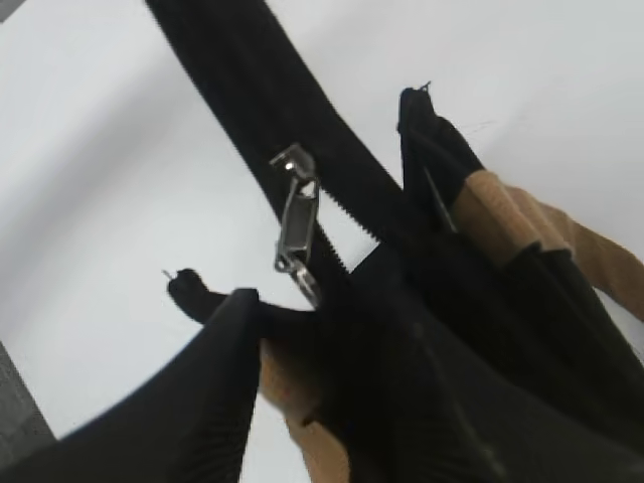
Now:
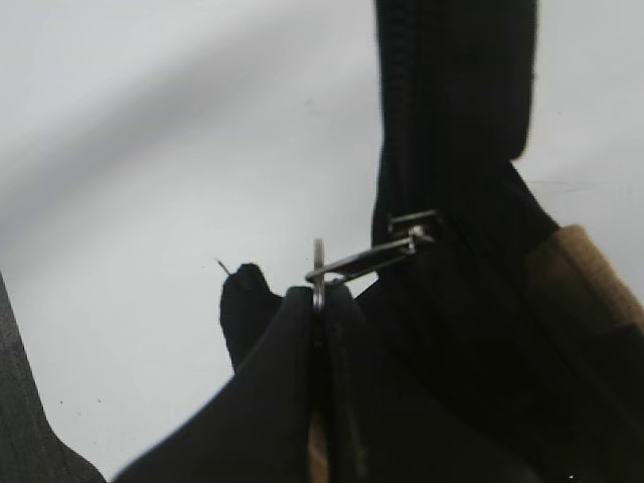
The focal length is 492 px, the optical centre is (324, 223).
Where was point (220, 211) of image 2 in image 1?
[186, 224]
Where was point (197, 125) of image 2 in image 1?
[149, 153]
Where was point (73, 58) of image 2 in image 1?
[28, 120]
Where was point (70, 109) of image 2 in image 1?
[36, 166]
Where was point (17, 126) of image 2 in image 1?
out of view
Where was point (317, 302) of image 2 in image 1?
on the gripper
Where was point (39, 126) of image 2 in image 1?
[13, 188]
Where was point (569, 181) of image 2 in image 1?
[477, 122]
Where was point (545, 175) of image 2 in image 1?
[456, 122]
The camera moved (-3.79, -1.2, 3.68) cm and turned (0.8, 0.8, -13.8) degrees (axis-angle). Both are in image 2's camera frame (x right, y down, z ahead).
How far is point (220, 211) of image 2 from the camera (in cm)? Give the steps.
In image 1: (186, 224)
Lens distortion: small
Corrected for the turn = (186, 224) rotated by (-0.8, -0.8, 13.8) degrees = (182, 197)
Shift in x = 182 - 220 = -38 px
Pixels from centre = 182 - 324 = -142 px
Depth = (focal length * move right - pixels from centre * move ahead) / shift = (492 * (-3.79) - (-142) * 3.68) / (-38) = (-1864.68 - (-522.56)) / (-38) = -1342.12 / (-38) = 35.3 cm
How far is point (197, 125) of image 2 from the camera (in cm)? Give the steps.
In image 1: (149, 153)
Lens distortion: small
Corrected for the turn = (149, 153) rotated by (-0.8, -0.8, 13.8) degrees = (163, 119)
Shift in x = 163 - 197 = -34 px
Pixels from centre = 163 - 324 = -161 px
Depth = (focal length * move right - pixels from centre * move ahead) / shift = (492 * (-3.79) - (-161) * 3.68) / (-34) = (-1864.68 - (-592.48)) / (-34) = -1272.2 / (-34) = 37.4 cm
